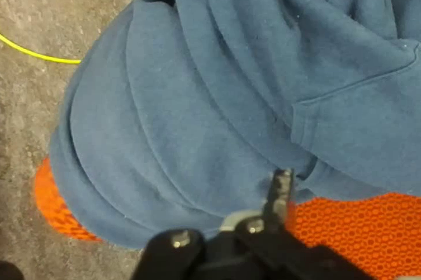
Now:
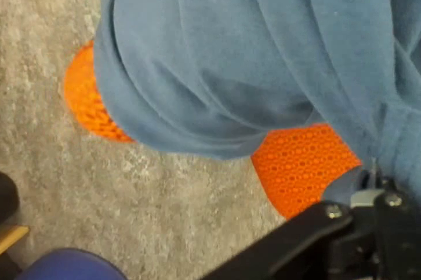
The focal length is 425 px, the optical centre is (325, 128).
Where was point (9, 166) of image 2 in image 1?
[16, 255]
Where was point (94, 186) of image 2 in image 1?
[101, 268]
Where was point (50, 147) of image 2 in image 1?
[55, 232]
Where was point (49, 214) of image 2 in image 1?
out of view
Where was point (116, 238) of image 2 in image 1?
out of view
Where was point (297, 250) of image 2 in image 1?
on the gripper
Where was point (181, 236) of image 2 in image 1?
out of view
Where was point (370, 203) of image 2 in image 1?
on the gripper
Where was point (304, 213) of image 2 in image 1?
on the gripper
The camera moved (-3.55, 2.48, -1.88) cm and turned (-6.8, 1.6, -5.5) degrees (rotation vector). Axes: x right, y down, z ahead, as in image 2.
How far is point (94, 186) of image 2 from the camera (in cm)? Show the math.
Match in image 1: (101, 268)
Lens distortion: small
Corrected for the turn = (101, 268) rotated by (6.8, -1.6, 5.5) degrees = (82, 194)
Parallax in x = 82 - 94 = -12 px
Pixels from centre = 82 - 325 = -243 px
Depth = (focal length × move right - pixels from centre × move ahead) / parallax = (425 × (-3.55) - (-243) × (-1.88)) / (-12) = (-1508.75 - 456.84) / (-12) = -1965.59 / (-12) = 163.8 cm
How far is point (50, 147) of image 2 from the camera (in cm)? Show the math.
Match in image 1: (55, 232)
Lens distortion: small
Corrected for the turn = (55, 232) rotated by (6.8, -1.6, 5.5) degrees = (37, 155)
Parallax in x = 37 - 50 = -13 px
Pixels from centre = 37 - 325 = -288 px
Depth = (focal length × move right - pixels from centre × move ahead) / parallax = (425 × (-3.55) - (-288) × (-1.88)) / (-13) = (-1508.75 - 541.44) / (-13) = -2050.19 / (-13) = 157.7 cm
